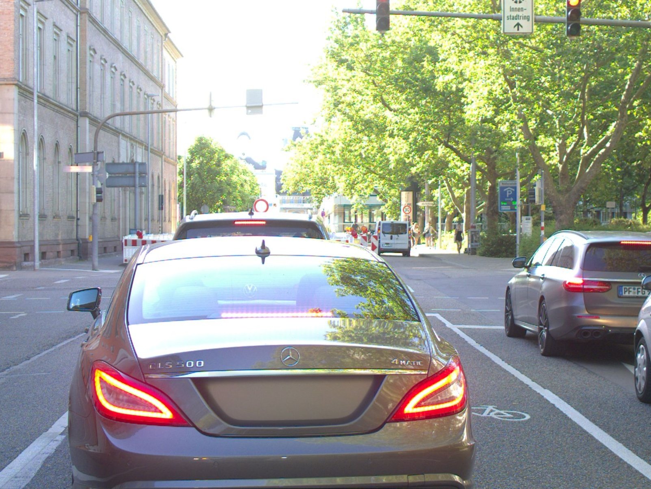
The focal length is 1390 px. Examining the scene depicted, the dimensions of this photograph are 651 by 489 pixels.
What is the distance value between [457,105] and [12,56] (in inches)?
1053

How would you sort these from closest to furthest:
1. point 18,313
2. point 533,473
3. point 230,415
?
point 230,415 < point 533,473 < point 18,313

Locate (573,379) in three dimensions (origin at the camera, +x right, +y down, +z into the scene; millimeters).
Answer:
(2493, 1348, 14012)

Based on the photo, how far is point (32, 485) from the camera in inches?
323

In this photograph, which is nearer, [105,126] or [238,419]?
[238,419]

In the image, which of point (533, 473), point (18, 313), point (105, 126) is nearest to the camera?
point (533, 473)

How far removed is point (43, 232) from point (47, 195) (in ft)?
9.44

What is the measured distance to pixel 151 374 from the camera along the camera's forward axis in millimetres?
5577

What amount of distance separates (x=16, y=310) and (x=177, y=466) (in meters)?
20.1

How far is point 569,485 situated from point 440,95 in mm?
58353

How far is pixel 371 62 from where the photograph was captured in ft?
235

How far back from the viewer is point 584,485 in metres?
8.25

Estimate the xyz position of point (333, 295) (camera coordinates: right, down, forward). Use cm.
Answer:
(4, 24, 652)

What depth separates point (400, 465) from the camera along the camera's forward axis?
5.79m

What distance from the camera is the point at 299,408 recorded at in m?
5.71

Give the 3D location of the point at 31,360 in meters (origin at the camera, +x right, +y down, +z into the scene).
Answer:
(-3.36, 1.32, 15.92)

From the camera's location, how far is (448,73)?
65406 mm

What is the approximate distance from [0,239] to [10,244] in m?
0.39

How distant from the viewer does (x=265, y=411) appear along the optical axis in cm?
573

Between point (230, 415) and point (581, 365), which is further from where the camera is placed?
point (581, 365)

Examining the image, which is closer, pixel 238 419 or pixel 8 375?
pixel 238 419

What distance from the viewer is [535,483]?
27.2 ft

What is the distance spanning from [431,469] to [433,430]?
0.20 meters
